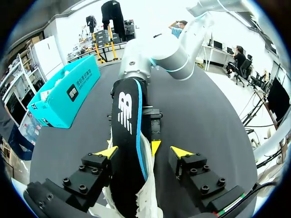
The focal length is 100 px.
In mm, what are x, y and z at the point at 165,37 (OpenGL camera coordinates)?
(59, 216, -213)

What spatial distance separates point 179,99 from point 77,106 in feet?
1.37

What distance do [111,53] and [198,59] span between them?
8.313 ft

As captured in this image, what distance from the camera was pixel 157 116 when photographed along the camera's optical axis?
0.693 feet

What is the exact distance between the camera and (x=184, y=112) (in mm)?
298

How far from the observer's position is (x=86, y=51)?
79.25 inches

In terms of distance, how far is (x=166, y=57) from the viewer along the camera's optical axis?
227 millimetres

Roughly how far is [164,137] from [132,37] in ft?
8.44

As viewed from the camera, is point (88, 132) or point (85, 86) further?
point (85, 86)

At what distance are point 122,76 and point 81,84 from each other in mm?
263

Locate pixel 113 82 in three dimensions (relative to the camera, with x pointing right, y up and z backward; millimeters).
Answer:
(-161, 149, -460)

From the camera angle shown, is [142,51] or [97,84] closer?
[142,51]

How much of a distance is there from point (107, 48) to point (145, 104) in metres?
3.17

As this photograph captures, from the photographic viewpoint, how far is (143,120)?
0.20 m

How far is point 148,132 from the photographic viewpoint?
0.648 ft

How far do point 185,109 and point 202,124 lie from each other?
8.0 cm

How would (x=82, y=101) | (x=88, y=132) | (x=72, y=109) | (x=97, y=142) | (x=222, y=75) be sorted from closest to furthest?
(x=97, y=142)
(x=88, y=132)
(x=72, y=109)
(x=82, y=101)
(x=222, y=75)

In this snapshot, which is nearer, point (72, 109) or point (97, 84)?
point (72, 109)

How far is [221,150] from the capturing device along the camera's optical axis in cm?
19.2

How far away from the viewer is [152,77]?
0.46 metres

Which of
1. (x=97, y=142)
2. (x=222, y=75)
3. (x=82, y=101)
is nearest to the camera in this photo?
(x=97, y=142)

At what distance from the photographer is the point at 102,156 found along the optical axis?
0.247ft

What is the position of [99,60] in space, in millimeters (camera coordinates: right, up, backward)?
(-1211, 1365, -2093)
